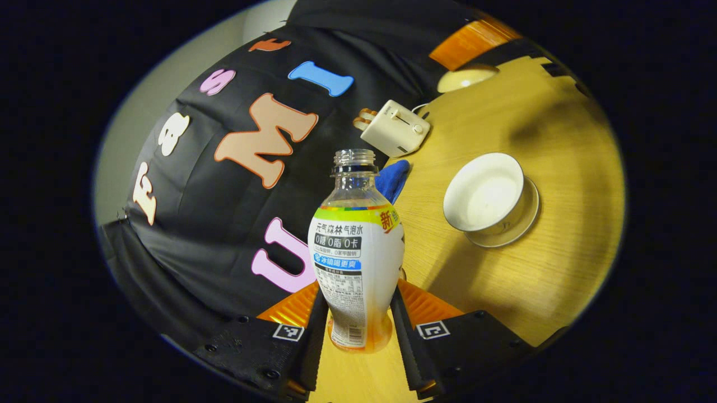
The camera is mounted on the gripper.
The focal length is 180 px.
The depth at point [411, 331] is 6.5 centimeters.
Of point [327, 71] and point [348, 229], the camera is closer to point [348, 229].
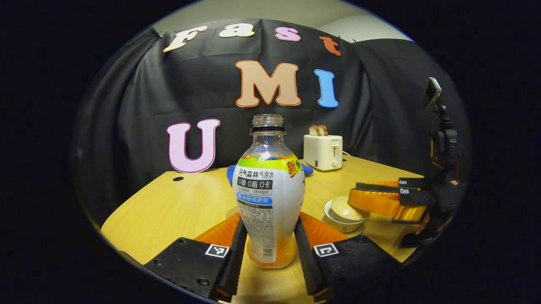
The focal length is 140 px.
The depth at point [379, 138] is 67.7 centimeters.
Of point [211, 221] and point [188, 169], the camera is closer to point [211, 221].
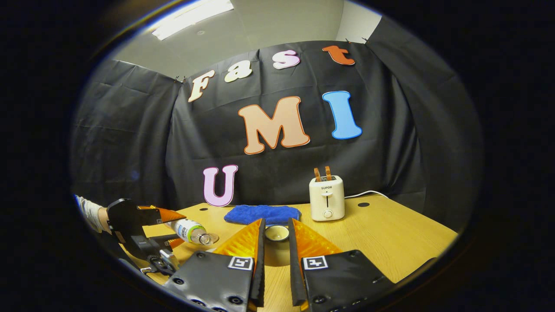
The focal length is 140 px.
The depth at point [215, 88] is 95.5 centimeters.
